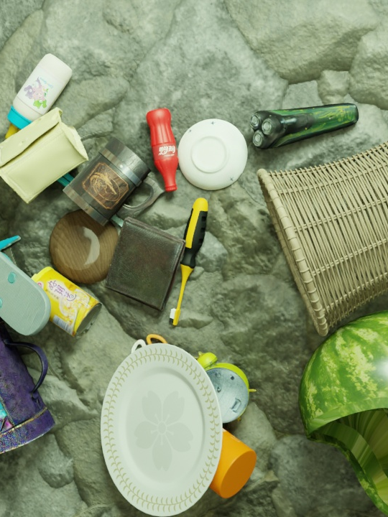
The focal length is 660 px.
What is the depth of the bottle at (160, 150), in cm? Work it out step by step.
Edge pixels: (157, 108), (172, 191)
True size ≈ 12.3 cm
Apparent size = √((172 - 157)² + (191 - 108)²) = 84 px
Distance = focal length × true size / apparent size = 660 × 12.3 / 84 = 96.6 cm
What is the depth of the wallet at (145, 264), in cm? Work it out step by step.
Edge pixels: (158, 228), (133, 299)
True size ≈ 11.2 cm
Apparent size = √((158 - 133)² + (299 - 228)²) = 75 px
Distance = focal length × true size / apparent size = 660 × 11.2 / 75 = 98.6 cm
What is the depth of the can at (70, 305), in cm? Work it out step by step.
Edge pixels: (31, 277), (93, 321)
True size ≈ 11.6 cm
Apparent size = √((93 - 31)² + (321 - 277)²) = 76 px
Distance = focal length × true size / apparent size = 660 × 11.6 / 76 = 100.7 cm
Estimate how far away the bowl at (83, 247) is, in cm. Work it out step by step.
Edge pixels: (94, 220), (67, 278)
True size ≈ 9.7 cm
Apparent size = √((94 - 67)² + (278 - 220)²) = 64 px
Distance = focal length × true size / apparent size = 660 × 9.7 / 64 = 100.0 cm
